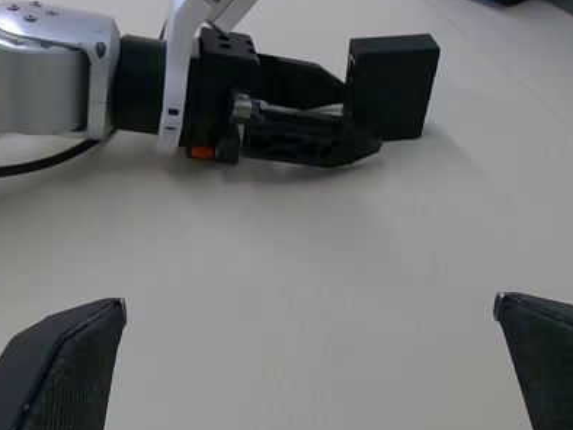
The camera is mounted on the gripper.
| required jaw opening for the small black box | 4.6 cm |
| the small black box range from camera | 29.6 cm |
